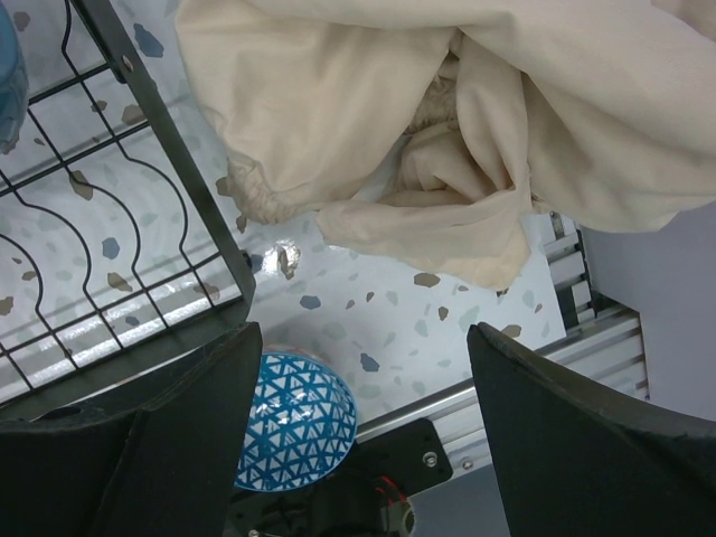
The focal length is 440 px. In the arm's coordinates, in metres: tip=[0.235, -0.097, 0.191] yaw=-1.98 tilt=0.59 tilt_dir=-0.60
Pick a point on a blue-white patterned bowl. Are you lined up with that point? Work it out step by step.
Blue-white patterned bowl: pixel (304, 420)
Where the gripper would land: (340, 252)
Offset right in the image ≈ -0.028 m
Offset up in the image ≈ -0.157 m
Image right, in the arm's axes = (cos(yaw), sin(yaw)) = (cos(-1.98), sin(-1.98)) = (-0.398, -0.917)
Image up, in the arm's axes = (-sin(yaw), cos(yaw)) = (0.917, -0.398)
Move = offset right × image right + offset up × image up = -0.028 × (-0.398, -0.917) + (-0.157) × (0.917, -0.398) = (-0.133, 0.088) m
Goal = tip + move = (0.235, -0.097) + (-0.133, 0.088) = (0.102, -0.009) m
Length of the move = √((-0.133)² + 0.088²) = 0.159 m
Lined up (within 0.02 m)? 0.159 ≥ 0.02, so no
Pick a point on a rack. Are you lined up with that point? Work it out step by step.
Rack: pixel (142, 301)
Where the gripper would land: (340, 252)
Offset right in the image ≈ -0.143 m
Offset up in the image ≈ -0.053 m
Image right, in the arm's axes = (cos(yaw), sin(yaw)) = (cos(-1.98), sin(-1.98)) = (-0.398, -0.917)
Image up, in the arm's axes = (-sin(yaw), cos(yaw)) = (0.917, -0.398)
Move = offset right × image right + offset up × image up = -0.143 × (-0.398, -0.917) + (-0.053) × (0.917, -0.398) = (0.008, 0.152) m
Goal = tip + move = (0.235, -0.097) + (0.008, 0.152) = (0.243, 0.055) m
Length of the move = √(0.008² + 0.152²) = 0.152 m
Lined up (within 0.02 m)? 0.152 ≥ 0.02, so no
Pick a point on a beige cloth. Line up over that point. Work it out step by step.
Beige cloth: pixel (587, 97)
Where the gripper would land: (340, 252)
Offset right in the image ≈ 0.093 m
Offset up in the image ≈ 0.076 m
Image right, in the arm's axes = (cos(yaw), sin(yaw)) = (cos(-1.98), sin(-1.98)) = (-0.398, -0.917)
Image up, in the arm's axes = (-sin(yaw), cos(yaw)) = (0.917, -0.398)
Move = offset right × image right + offset up × image up = 0.093 × (-0.398, -0.917) + 0.076 × (0.917, -0.398) = (0.033, -0.116) m
Goal = tip + move = (0.235, -0.097) + (0.033, -0.116) = (0.268, -0.213) m
Length of the move = √(0.033² + (-0.116)²) = 0.121 m
Lined up already (within 0.02 m)? 0.121 ≥ 0.02, so no
